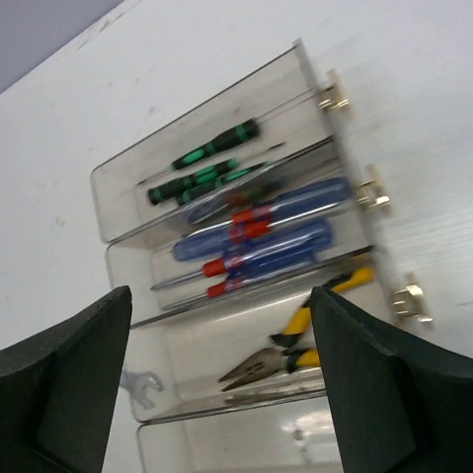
**If a detector's box slid from the pliers near [277, 357] onto the wrench near [135, 382] by mistake, did it slide left or right?**
Left.

**Does the wrench near [135, 382] appear somewhere other than right of the photo's centre?**
Yes.

